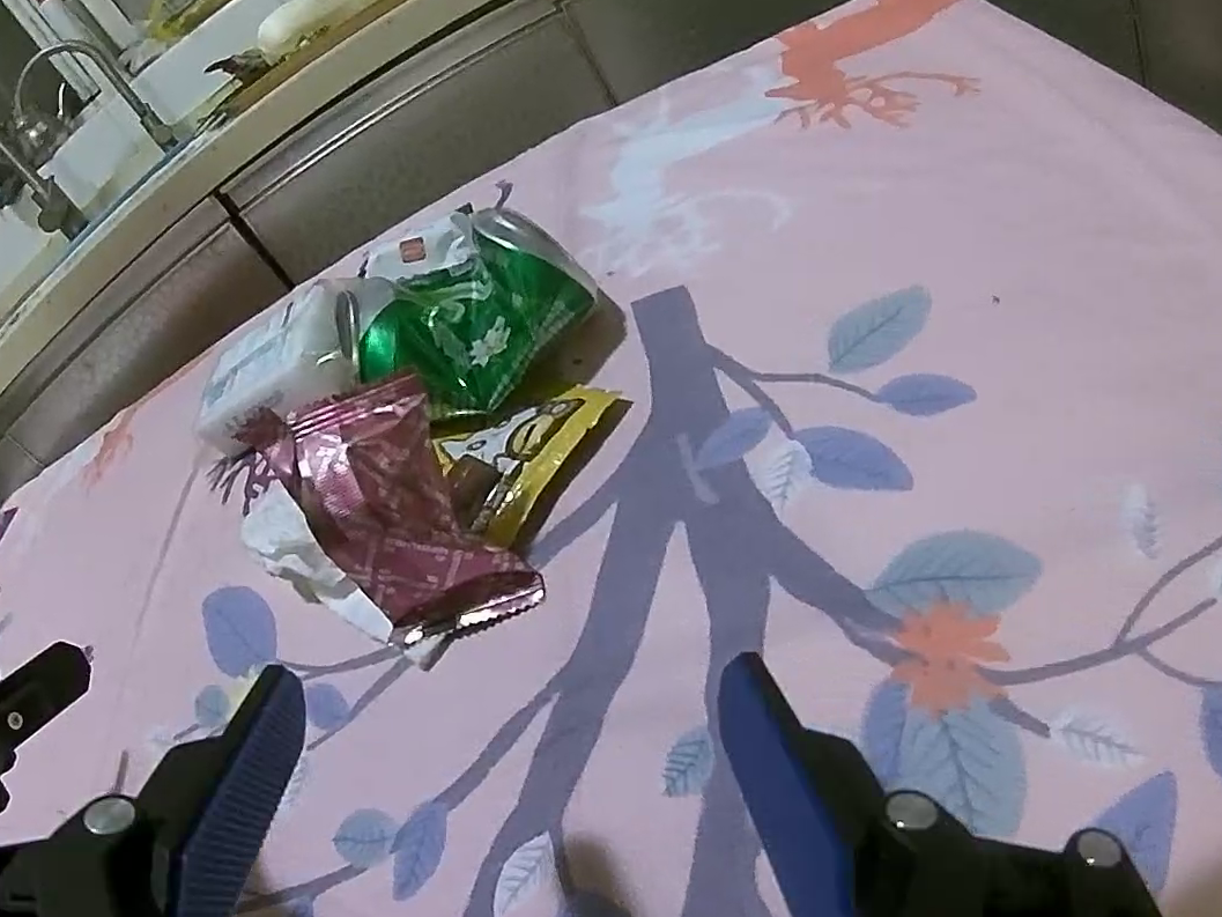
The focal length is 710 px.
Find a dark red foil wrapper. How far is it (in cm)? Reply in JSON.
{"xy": [357, 464], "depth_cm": 19.8}
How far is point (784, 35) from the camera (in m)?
0.369
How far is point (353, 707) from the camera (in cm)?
22.5
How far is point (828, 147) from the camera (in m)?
0.271
